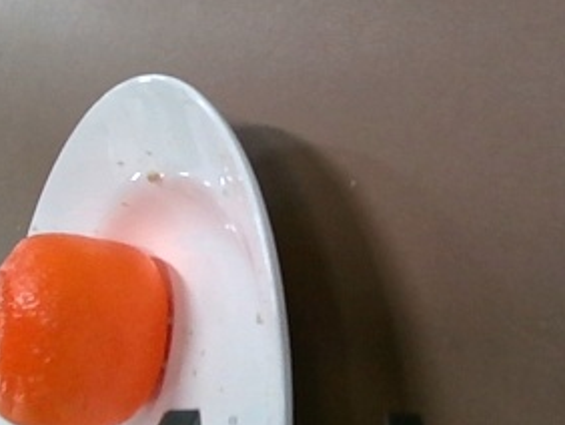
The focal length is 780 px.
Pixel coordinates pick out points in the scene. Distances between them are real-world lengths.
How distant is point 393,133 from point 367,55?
2.8 centimetres

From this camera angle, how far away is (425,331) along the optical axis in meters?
0.190

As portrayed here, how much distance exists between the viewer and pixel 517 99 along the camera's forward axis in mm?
175

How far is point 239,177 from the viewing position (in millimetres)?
205

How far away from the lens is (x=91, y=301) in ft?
0.899

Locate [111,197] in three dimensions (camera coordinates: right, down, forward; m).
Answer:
(-0.068, -0.006, 0.317)

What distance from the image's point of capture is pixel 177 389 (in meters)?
0.285

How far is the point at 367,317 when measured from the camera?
20.9cm

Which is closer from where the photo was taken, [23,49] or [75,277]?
[75,277]

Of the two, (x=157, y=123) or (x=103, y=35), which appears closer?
(x=157, y=123)

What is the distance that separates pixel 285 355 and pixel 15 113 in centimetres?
41.3

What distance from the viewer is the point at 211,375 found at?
10.47 inches

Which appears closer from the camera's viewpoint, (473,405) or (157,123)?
(473,405)

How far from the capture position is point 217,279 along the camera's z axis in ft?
0.887

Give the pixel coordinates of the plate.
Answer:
[203, 195]

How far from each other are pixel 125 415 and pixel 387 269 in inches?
5.19

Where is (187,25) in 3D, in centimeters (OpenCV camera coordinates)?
(-4.0, -8.0, 33.0)

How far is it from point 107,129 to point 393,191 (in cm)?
13.7

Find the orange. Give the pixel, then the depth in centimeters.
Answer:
(75, 333), 27.0 centimeters
